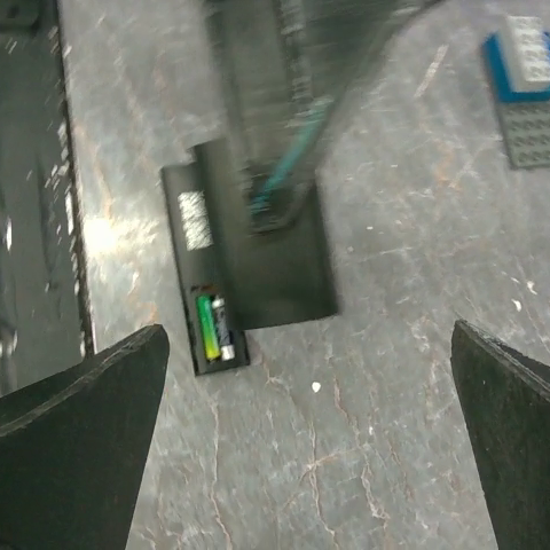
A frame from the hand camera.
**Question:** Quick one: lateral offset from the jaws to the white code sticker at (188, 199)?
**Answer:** 8.7 centimetres to the left or so.

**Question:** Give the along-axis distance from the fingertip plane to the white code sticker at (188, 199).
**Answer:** 18.5 centimetres.

